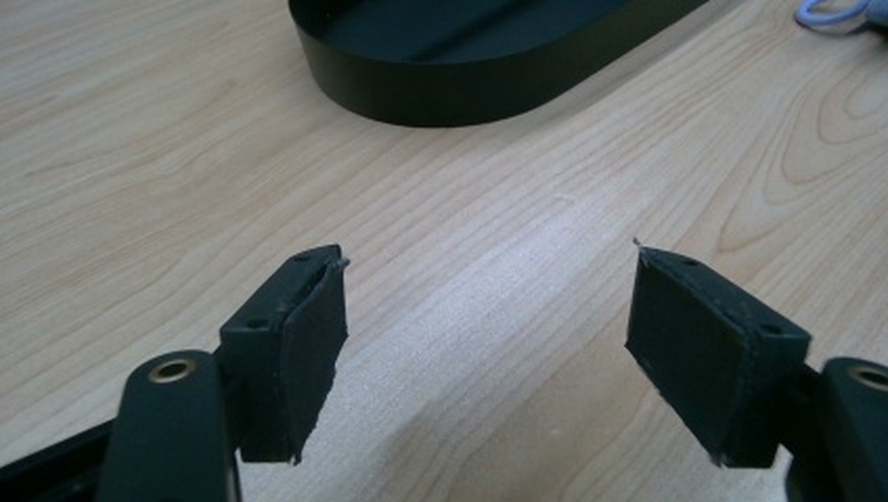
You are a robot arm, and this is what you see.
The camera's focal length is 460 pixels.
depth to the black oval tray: 0.21 m.
